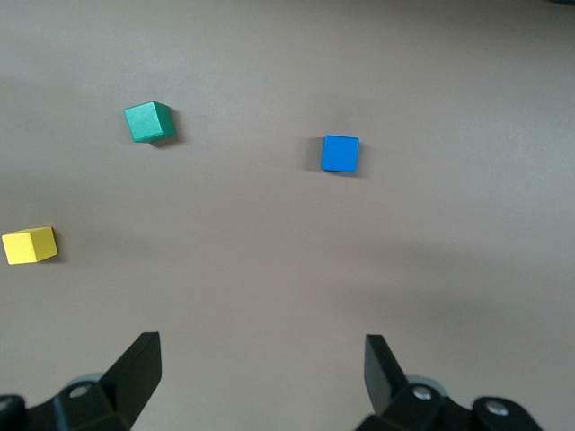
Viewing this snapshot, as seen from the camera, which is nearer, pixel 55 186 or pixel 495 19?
pixel 495 19

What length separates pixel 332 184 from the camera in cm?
55.4

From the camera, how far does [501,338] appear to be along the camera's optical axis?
0.580 meters

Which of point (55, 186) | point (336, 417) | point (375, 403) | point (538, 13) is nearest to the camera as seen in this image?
point (375, 403)

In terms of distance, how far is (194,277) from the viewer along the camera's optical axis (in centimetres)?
59.5

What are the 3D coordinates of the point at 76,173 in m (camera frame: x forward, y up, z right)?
(0.577, 0.072, -0.356)

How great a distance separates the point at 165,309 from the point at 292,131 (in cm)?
37.5

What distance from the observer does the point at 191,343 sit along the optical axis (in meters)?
0.616

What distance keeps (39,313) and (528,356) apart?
861 millimetres

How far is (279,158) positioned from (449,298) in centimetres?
36.3

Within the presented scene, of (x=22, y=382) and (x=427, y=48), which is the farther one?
(x=22, y=382)

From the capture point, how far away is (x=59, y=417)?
0.316 feet

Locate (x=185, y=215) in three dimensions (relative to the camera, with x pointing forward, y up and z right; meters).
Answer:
(0.577, 0.003, -0.173)

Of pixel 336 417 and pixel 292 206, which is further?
pixel 336 417

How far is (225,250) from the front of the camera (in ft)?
1.914

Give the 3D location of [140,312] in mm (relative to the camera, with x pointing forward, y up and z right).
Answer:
(612, -170, -264)

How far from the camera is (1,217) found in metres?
0.598

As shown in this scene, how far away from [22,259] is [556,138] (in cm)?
85.7

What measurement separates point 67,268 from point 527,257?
2.546ft

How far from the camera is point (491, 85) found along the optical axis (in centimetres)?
51.5

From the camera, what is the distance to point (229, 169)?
56.0 cm

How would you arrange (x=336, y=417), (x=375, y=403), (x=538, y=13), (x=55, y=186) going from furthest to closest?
1. (x=336, y=417)
2. (x=55, y=186)
3. (x=538, y=13)
4. (x=375, y=403)

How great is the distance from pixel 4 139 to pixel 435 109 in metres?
0.700
